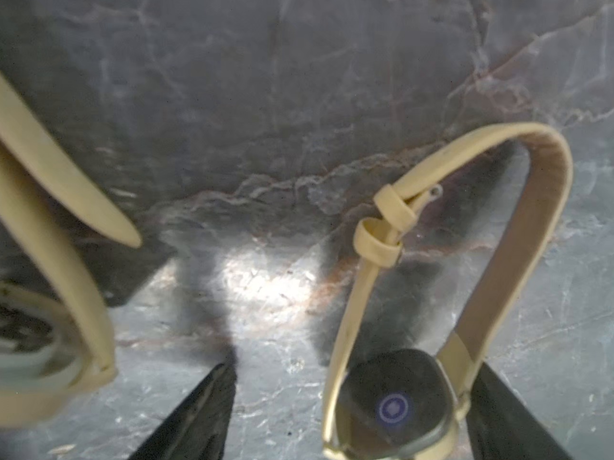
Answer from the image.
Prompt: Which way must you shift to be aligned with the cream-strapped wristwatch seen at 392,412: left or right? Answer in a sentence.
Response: To bring the tool in line with the cream-strapped wristwatch seen at 392,412, nudge it right.

